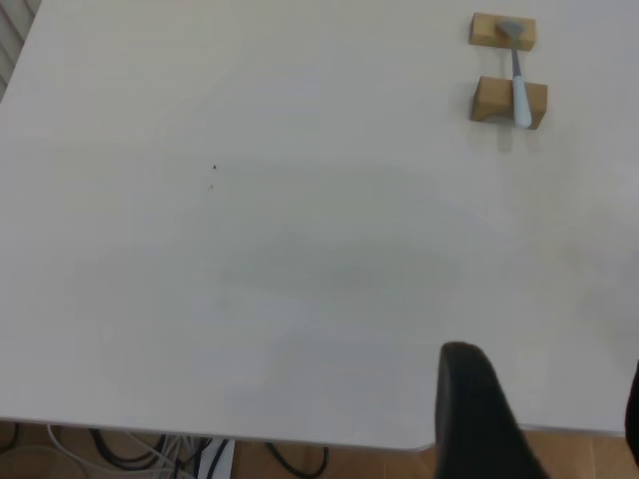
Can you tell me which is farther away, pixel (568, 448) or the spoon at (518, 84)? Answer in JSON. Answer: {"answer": "pixel (568, 448)"}
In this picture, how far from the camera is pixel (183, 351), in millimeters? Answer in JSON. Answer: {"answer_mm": 486}
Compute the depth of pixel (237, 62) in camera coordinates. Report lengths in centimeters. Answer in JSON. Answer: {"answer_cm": 62.0}
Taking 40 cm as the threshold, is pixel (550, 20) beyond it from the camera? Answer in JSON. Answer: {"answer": true}
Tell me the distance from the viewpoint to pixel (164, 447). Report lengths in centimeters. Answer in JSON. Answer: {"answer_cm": 130.8}
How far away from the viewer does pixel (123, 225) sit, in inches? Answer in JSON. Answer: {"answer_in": 21.1}
